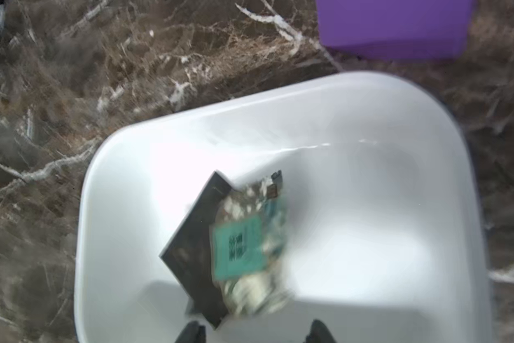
Q: What is the distance that the fingertips are from the box @ (372,218)?
A: The fingertips are 11.6cm from the box @ (372,218).
Q: Tell me the gap between the fingertips and the teal tea bag @ (247,248).
A: Distance is 10.1cm.
